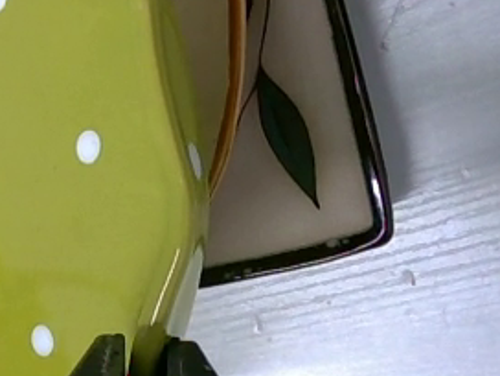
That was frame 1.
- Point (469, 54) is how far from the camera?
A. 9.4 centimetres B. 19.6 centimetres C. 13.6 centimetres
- B
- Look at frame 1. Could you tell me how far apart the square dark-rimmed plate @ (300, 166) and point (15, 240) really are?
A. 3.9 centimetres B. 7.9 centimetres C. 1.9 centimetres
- B
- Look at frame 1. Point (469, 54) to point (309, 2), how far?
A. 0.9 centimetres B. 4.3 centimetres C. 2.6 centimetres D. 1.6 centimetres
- B
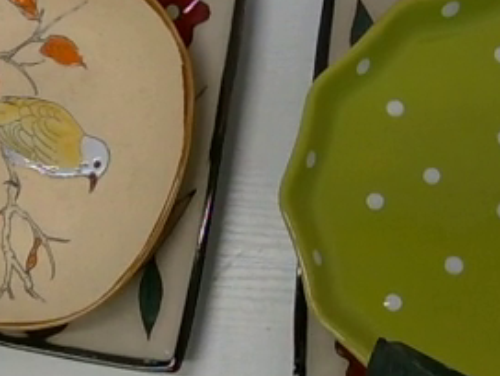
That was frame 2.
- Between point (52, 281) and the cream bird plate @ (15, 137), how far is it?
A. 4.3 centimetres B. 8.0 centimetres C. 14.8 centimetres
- B
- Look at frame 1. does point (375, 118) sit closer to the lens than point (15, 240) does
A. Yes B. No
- B
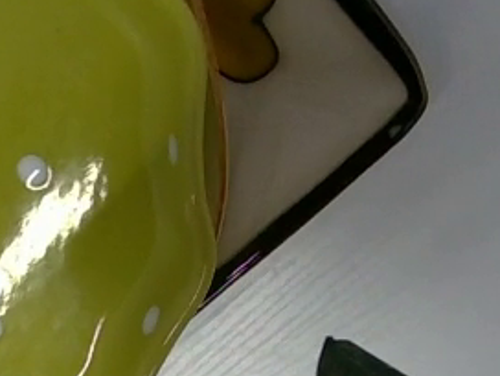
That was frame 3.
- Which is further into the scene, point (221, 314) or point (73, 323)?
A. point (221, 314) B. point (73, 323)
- A
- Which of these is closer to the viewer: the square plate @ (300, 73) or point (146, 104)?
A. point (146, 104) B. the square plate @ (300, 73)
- A
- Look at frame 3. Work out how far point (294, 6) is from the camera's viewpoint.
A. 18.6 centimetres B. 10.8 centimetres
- A
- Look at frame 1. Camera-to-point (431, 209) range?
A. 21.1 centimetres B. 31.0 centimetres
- A
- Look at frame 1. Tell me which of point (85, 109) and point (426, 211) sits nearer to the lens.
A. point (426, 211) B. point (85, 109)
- B
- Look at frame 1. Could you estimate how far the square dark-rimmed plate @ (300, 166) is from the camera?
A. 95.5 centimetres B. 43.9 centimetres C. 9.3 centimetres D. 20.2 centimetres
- D
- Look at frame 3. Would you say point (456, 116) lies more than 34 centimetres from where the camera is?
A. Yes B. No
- B
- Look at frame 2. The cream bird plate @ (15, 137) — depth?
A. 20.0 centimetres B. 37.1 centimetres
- B
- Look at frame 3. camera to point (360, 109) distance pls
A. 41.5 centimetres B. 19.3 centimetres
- B
